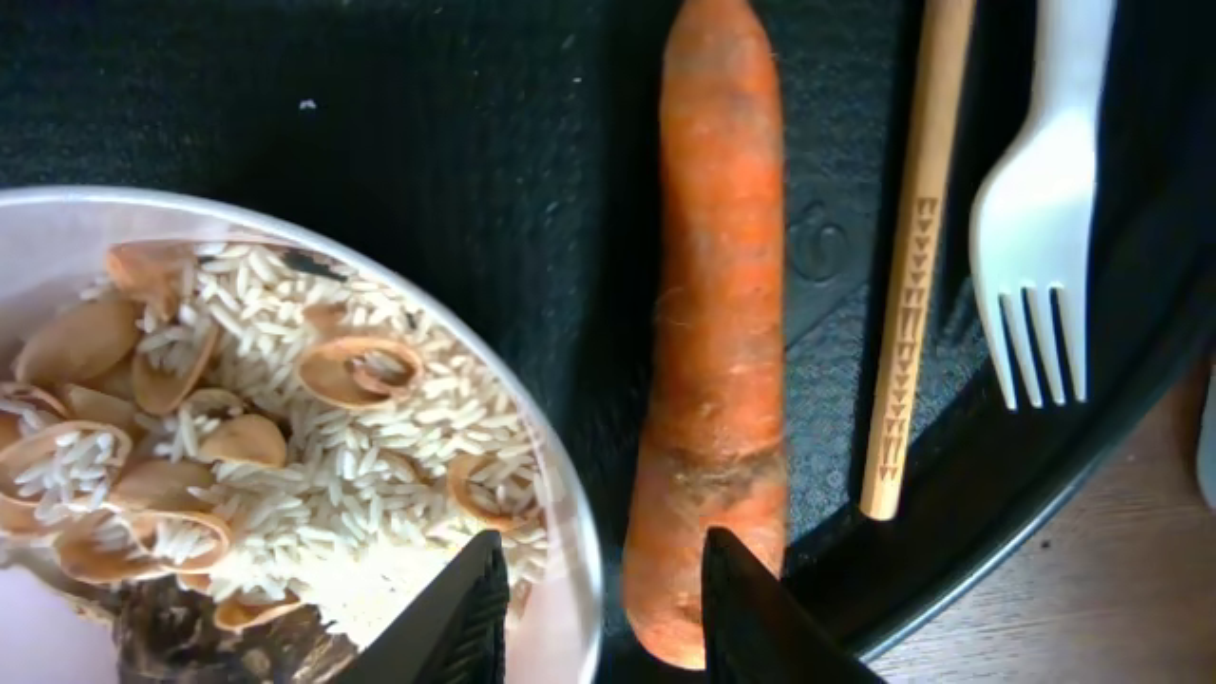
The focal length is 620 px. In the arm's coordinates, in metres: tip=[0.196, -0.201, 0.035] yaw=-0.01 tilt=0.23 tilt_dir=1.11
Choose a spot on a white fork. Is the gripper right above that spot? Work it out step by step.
White fork: at (1040, 211)
Spot straight below the gripper: (600, 541)
Gap right in the picture ≈ 0.091 m
Gap up in the picture ≈ 0.053 m
Picture right, in the arm's axes = (cos(yaw), sin(yaw)) = (cos(-0.01), sin(-0.01)) = (1.000, -0.010)
Picture up, in the arm's axes = (-sin(yaw), cos(yaw)) = (0.010, 1.000)
Move = gap right * picture right + gap up * picture up = 0.091 * (1.000, -0.010) + 0.053 * (0.010, 1.000) = (0.092, 0.052) m
Target = tip + move = (0.196, -0.201) + (0.092, 0.052) = (0.288, -0.149) m
Length of the move = sqrt(0.092^2 + 0.052^2) = 0.106 m
Lined up (within 0.02 m)? 0.106 >= 0.02, so no
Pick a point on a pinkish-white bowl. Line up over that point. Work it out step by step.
Pinkish-white bowl: at (570, 569)
Spot straight below the gripper: (600, 541)
Gap right in the picture ≈ -0.005 m
Gap up in the picture ≈ -0.005 m
Picture right, in the arm's axes = (cos(yaw), sin(yaw)) = (cos(-0.01), sin(-0.01)) = (1.000, -0.010)
Picture up, in the arm's axes = (-sin(yaw), cos(yaw)) = (0.010, 1.000)
Move = gap right * picture right + gap up * picture up = -0.005 * (1.000, -0.010) + (-0.005) * (0.010, 1.000) = (-0.005, -0.005) m
Target = tip + move = (0.196, -0.201) + (-0.005, -0.005) = (0.191, -0.206) m
Length of the move = sqrt((-0.005)^2 + (-0.005)^2) = 0.007 m
Lined up to begin with (within 0.02 m)? 0.007 < 0.02, so yes
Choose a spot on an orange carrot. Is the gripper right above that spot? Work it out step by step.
Orange carrot: at (713, 323)
Spot straight below the gripper: (600, 541)
Gap right in the picture ≈ 0.021 m
Gap up in the picture ≈ 0.033 m
Picture right, in the arm's axes = (cos(yaw), sin(yaw)) = (cos(-0.01), sin(-0.01)) = (1.000, -0.010)
Picture up, in the arm's axes = (-sin(yaw), cos(yaw)) = (0.010, 1.000)
Move = gap right * picture right + gap up * picture up = 0.021 * (1.000, -0.010) + 0.033 * (0.010, 1.000) = (0.021, 0.033) m
Target = tip + move = (0.196, -0.201) + (0.021, 0.033) = (0.217, -0.168) m
Length of the move = sqrt(0.021^2 + 0.033^2) = 0.039 m
Lined up (within 0.02 m)? 0.039 >= 0.02, so no
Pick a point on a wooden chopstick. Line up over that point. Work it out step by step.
Wooden chopstick: at (916, 266)
Spot straight below the gripper: (600, 541)
Gap right in the picture ≈ 0.067 m
Gap up in the picture ≈ 0.042 m
Picture right, in the arm's axes = (cos(yaw), sin(yaw)) = (cos(-0.01), sin(-0.01)) = (1.000, -0.010)
Picture up, in the arm's axes = (-sin(yaw), cos(yaw)) = (0.010, 1.000)
Move = gap right * picture right + gap up * picture up = 0.067 * (1.000, -0.010) + 0.042 * (0.010, 1.000) = (0.067, 0.041) m
Target = tip + move = (0.196, -0.201) + (0.067, 0.041) = (0.263, -0.160) m
Length of the move = sqrt(0.067^2 + 0.041^2) = 0.079 m
Lined up to begin with (within 0.02 m)? 0.079 >= 0.02, so no
